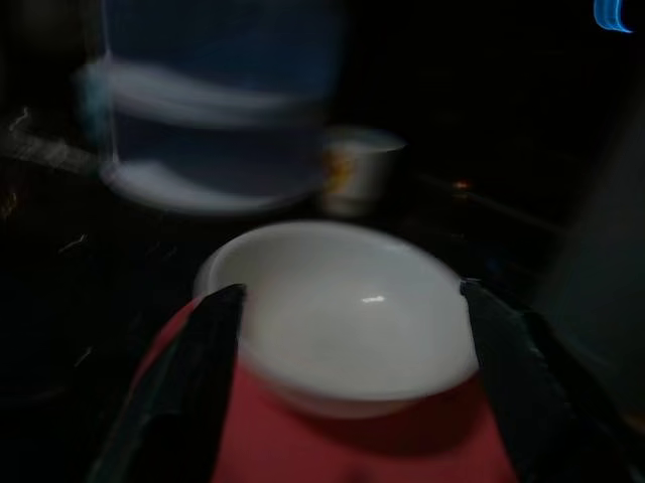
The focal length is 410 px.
Operator: Depth check: which is nearer the camera, the surface at (250, 247) or the surface at (192, 324)?
Robot: the surface at (192, 324)
Operator: Identify whichever of the surface at (180, 392) and the bowl near (348, 318) lies farther from the camera.
Robot: the bowl near (348, 318)
Operator: How much is the distance from the bowl near (348, 318) to the surface at (235, 355)?
Robot: 155 millimetres
Operator: I'd like the distance from the camera to the surface at (470, 294).
Robot: 103 millimetres
Operator: Camera distance of the surface at (341, 294)?
Robot: 258 millimetres
Operator: What depth does the camera see the surface at (235, 355) at?
Robot: 95 millimetres
